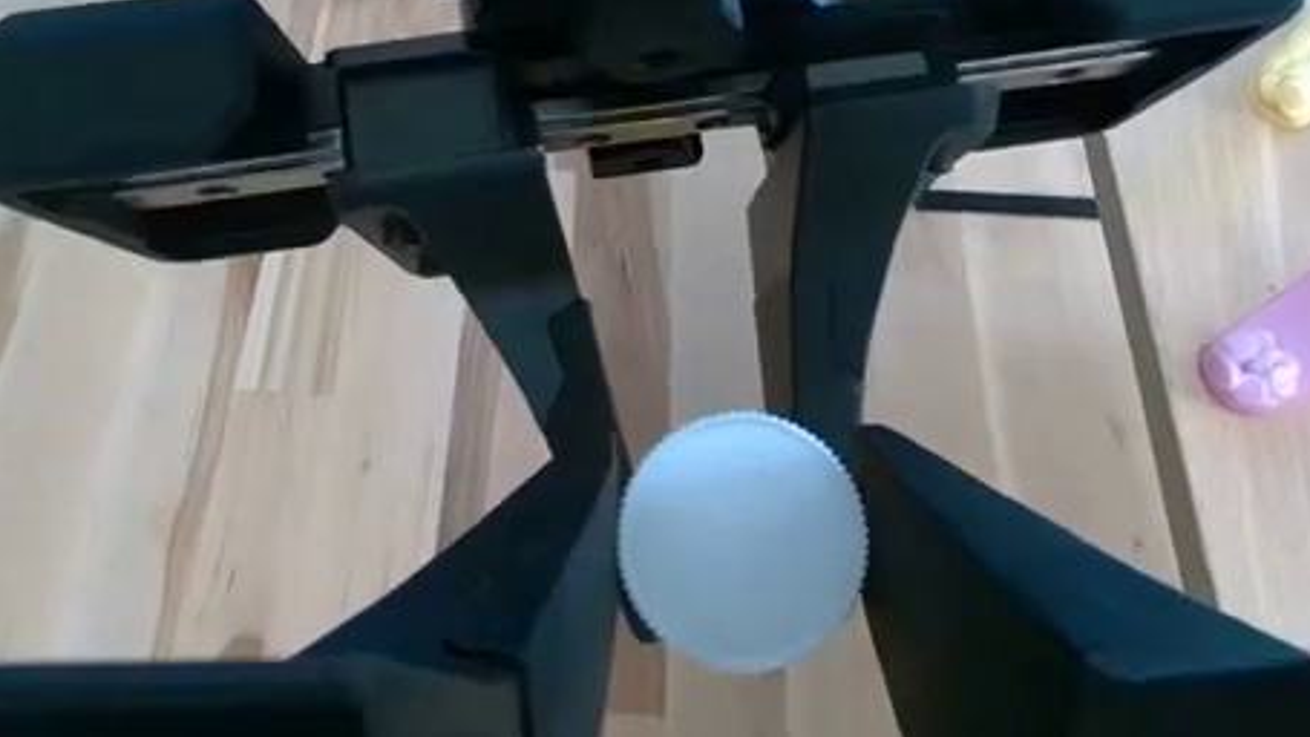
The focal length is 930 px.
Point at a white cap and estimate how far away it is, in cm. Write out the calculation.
Pixel: (744, 542)
Edge pixels: (742, 413), (742, 672)
Span in pixels = 672 − 413 = 259 px
Physical span ≈ 2.6 cm
Depth = focal length × physical span ÷ span in pixels = 930 × 2.6 ÷ 259 = 9.3 cm
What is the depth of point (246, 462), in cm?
35.8
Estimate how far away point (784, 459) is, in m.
0.097
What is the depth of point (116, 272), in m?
0.388
